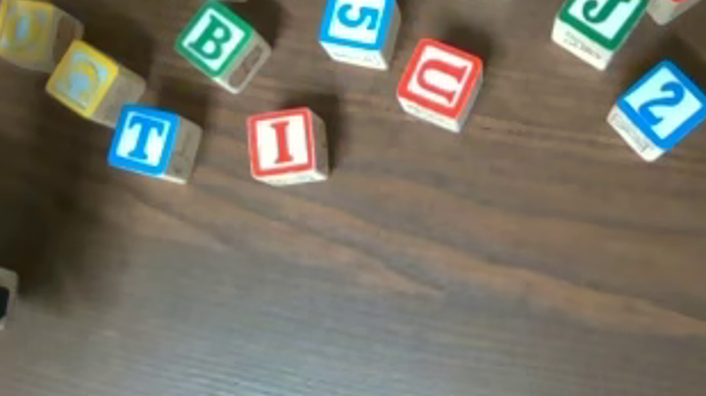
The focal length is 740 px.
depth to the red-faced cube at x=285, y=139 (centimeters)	34
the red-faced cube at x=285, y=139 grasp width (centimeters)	3
